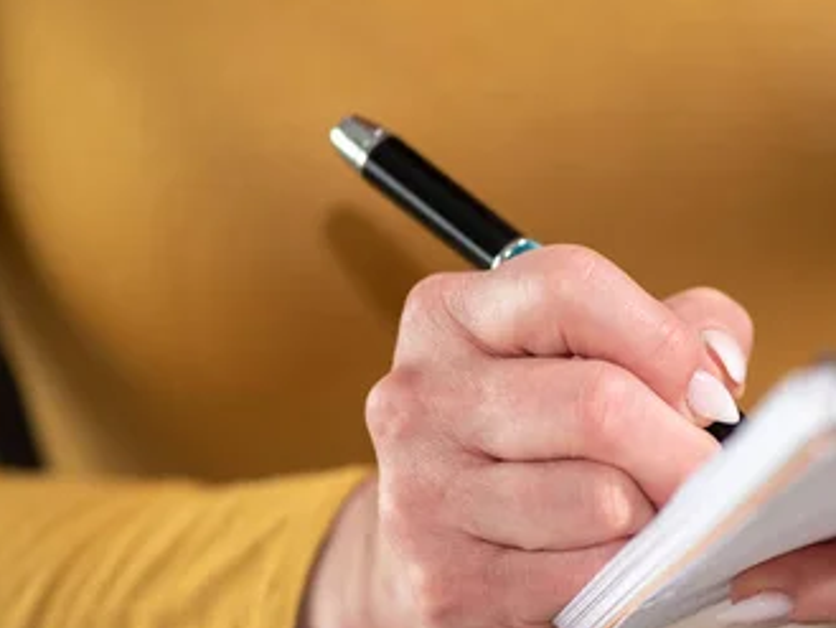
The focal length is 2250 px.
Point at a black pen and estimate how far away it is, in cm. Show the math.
Location: (438, 202)
Edge pixels: (336, 125), (733, 430)
Span in the image = sqrt((733 - 336)**2 + (430 - 125)**2) = 501 px
Real span ~ 10.9 cm
Distance = focal length * real span / span in the image = 2250 * 10.9 / 501 = 49.0 cm
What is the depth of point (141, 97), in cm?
55.6
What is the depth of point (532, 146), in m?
0.57
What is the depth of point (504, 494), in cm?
42.5
